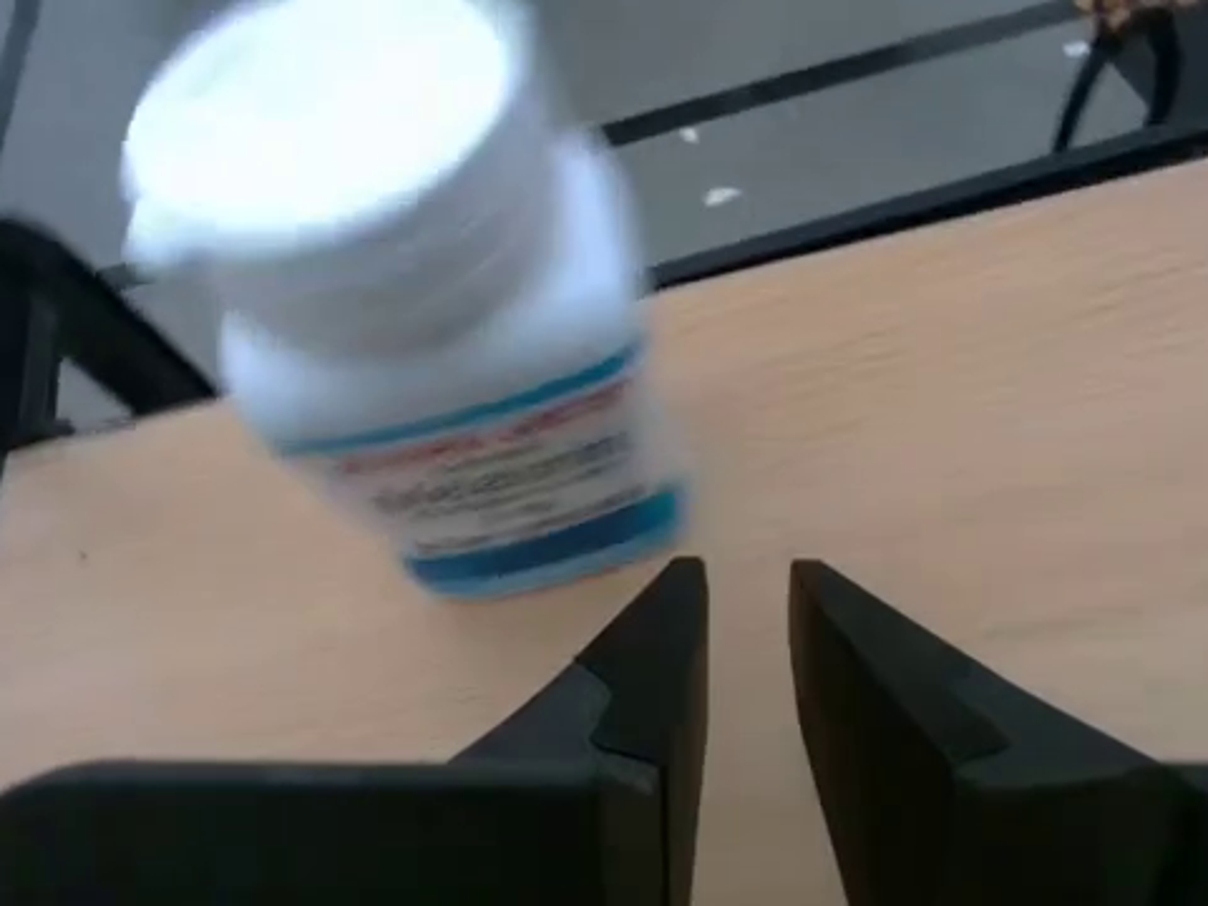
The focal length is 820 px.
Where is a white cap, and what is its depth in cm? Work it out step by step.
Location: (338, 142)
Edge pixels: (124, 159), (547, 159)
Size in pixels = 547 - 124 = 423 px
True size: about 3.8 cm
Depth = focal length * true size / size in pixels = 820 * 3.8 / 423 = 7.4 cm
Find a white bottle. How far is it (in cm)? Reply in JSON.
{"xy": [366, 184], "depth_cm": 6.8}
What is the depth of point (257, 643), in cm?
13.6
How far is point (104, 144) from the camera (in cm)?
171.5
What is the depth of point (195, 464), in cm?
15.6
